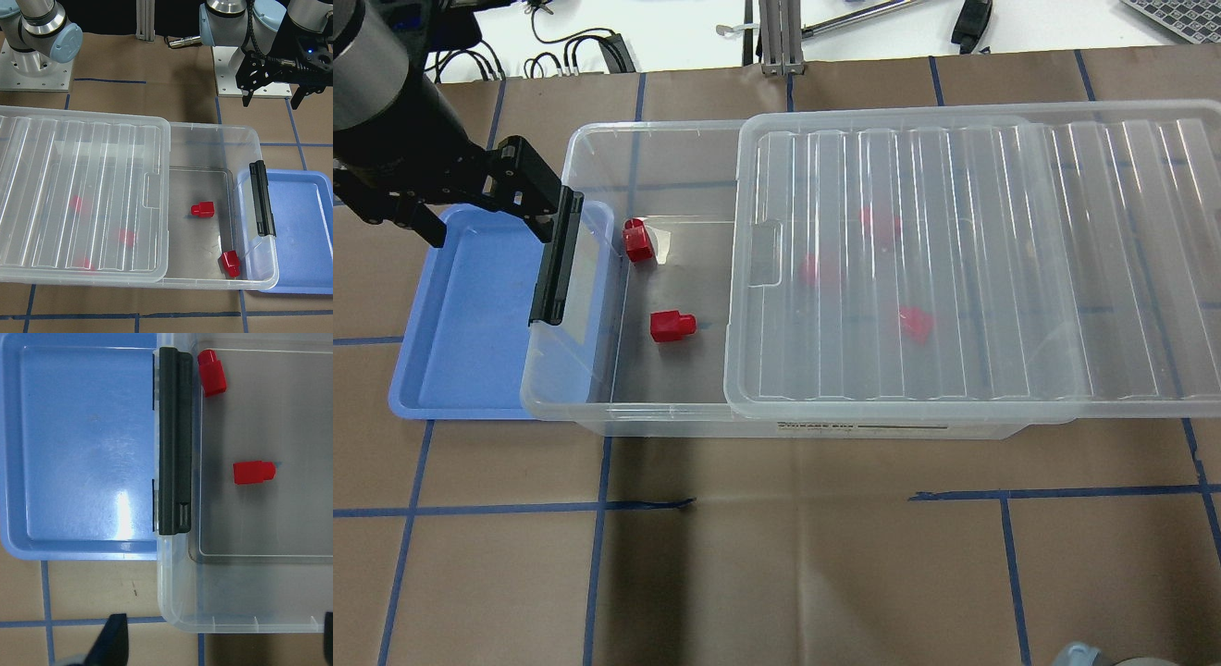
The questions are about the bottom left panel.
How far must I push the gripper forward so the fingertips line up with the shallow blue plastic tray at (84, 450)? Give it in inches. Approx. 13.0 in.
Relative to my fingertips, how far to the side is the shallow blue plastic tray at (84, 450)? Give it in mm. It comes to 189 mm to the left.
